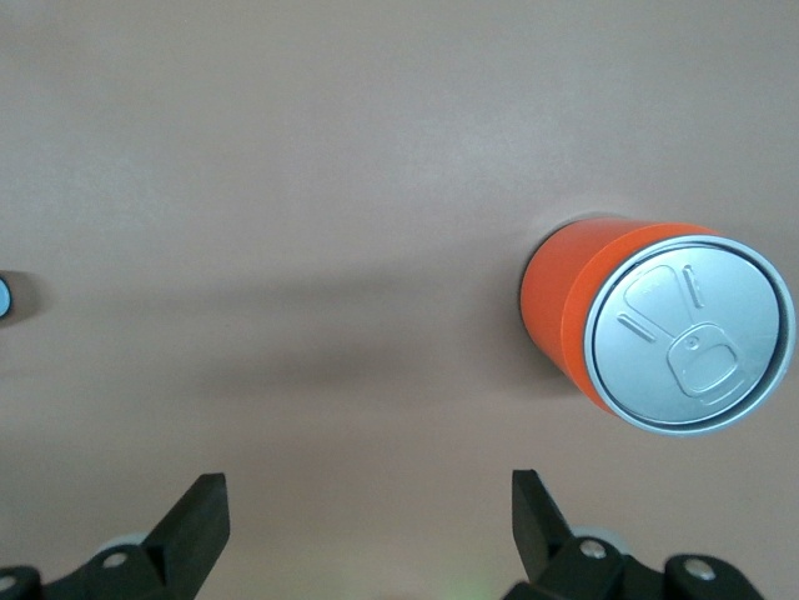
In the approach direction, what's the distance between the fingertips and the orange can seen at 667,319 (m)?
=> about 0.215 metres
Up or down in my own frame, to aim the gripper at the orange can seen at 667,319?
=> up
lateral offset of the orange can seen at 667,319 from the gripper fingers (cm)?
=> right 22.1 centimetres
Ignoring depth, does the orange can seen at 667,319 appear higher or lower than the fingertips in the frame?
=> higher
